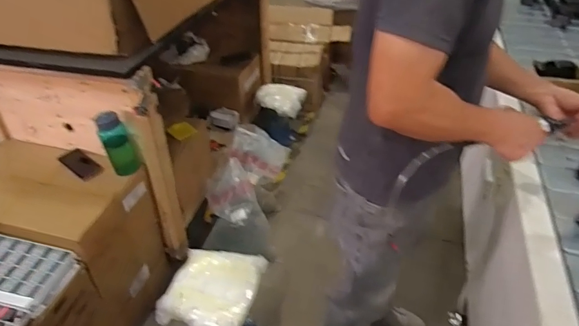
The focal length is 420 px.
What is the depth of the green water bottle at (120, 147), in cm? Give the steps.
Opposite edges: (103, 111), (132, 173)
Actual span ≈ 21.4 cm
Apparent span = √((132 − 103)² + (173 − 111)²) = 68 px
Distance from the camera = focal length × actual span / apparent span = 420 × 21.4 / 68 = 132.2 cm
